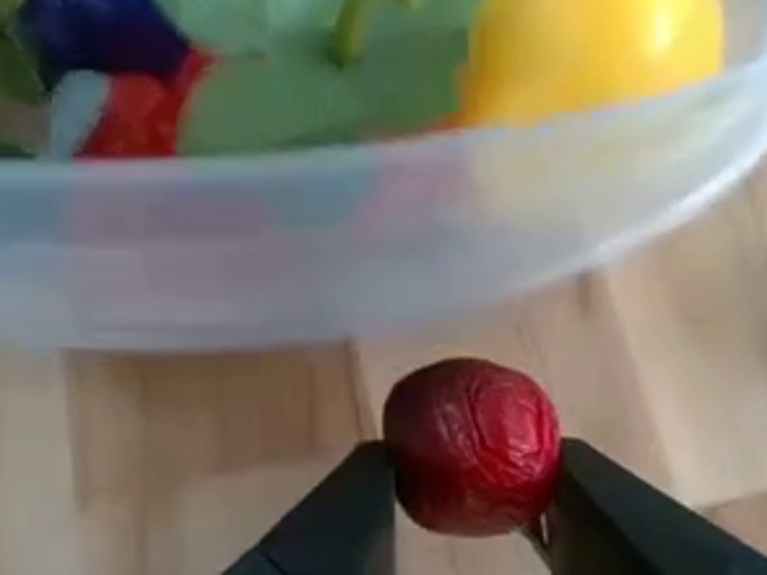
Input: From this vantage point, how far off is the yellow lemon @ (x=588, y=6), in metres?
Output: 0.106 metres.
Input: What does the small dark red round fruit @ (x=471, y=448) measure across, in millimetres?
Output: 21 millimetres.
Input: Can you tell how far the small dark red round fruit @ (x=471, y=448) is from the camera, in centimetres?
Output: 9.9 centimetres.
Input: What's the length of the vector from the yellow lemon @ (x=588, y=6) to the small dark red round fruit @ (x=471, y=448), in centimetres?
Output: 5.7 centimetres.
